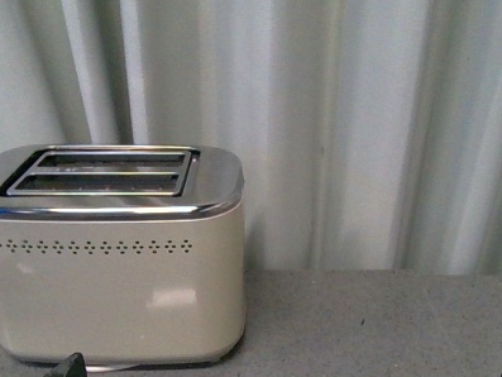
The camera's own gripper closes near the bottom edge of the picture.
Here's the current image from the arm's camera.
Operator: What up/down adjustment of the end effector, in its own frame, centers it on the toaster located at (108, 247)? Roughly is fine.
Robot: Down 13 centimeters
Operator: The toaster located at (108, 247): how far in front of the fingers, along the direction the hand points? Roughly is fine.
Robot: ~29 centimeters
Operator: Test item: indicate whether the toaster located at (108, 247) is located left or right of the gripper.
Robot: Left
